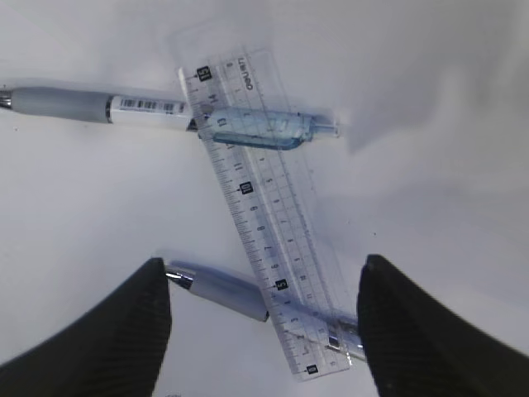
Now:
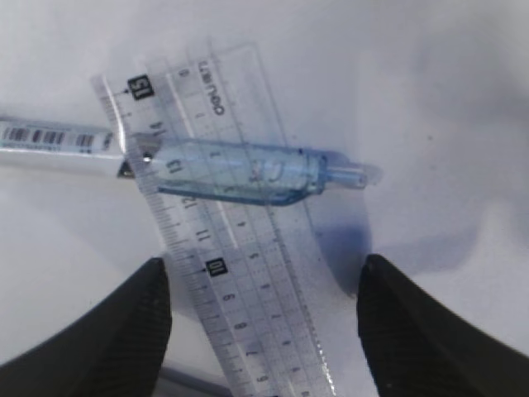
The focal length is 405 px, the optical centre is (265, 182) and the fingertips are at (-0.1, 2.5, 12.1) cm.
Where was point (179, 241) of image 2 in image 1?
[223, 171]
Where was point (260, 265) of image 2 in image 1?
[274, 186]
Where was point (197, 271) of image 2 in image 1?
[234, 191]
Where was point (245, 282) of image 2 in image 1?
[264, 198]
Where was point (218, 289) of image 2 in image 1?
[247, 202]
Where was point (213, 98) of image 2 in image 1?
[246, 79]
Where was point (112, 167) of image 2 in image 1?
[184, 123]
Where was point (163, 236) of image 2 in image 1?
[213, 167]
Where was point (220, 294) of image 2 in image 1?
[248, 206]
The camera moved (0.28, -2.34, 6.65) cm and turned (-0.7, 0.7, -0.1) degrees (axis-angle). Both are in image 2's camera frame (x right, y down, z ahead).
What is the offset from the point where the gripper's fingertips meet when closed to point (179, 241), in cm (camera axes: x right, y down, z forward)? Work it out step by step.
Same point in image 1: (223, 171)
Lens distortion: small
Without the rotation = (223, 171) rotated by (0.7, -0.7, 0.1) degrees = (218, 166)
Shift in y = 166 - 241 = -75 px
Pixels from centre = 166 - 182 = -16 px
Depth = (focal length * move down - pixels from centre * move ahead) / shift = (405 * (-2.34) - (-16) * 6.65) / (-75) = (-947.7 - (-106.4)) / (-75) = -841.3 / (-75) = 11.2 cm
Right of the camera = (x - centre x) * depth / focal length = (179 - 265) * 11.2 / 405 = -2.4 cm
Down from the camera = (y - centre y) * depth / focal length = (241 - 182) * 11.2 / 405 = 1.6 cm
Offset = (right, down, depth) - fingertips = (-2.4, 1.6, 11.2) - (-0.1, 2.5, 12.1) = (-2.3, -0.9, -0.9) cm
Between the fingers? maybe
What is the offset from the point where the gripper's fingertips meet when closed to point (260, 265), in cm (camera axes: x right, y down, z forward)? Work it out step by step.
Same point in image 1: (274, 186)
Lens distortion: small
Without the rotation = (274, 186) rotated by (0.7, -0.7, 0.1) degrees = (269, 181)
Shift in y = 181 - 265 = -84 px
Pixels from centre = 181 - 182 = -1 px
Depth = (focal length * move down - pixels from centre * move ahead) / shift = (405 * (-2.34) - (-1) * 6.65) / (-84) = (-947.7 - (-6.65)) / (-84) = -941.05 / (-84) = 11.2 cm
Right of the camera = (x - centre x) * depth / focal length = (260 - 265) * 11.2 / 405 = -0.1 cm
Down from the camera = (y - centre y) * depth / focal length = (265 - 182) * 11.2 / 405 = 2.3 cm
Offset = (right, down, depth) - fingertips = (-0.1, 2.3, 11.2) - (-0.1, 2.5, 12.1) = (0.0, -0.2, -0.9) cm
Between the fingers? yes
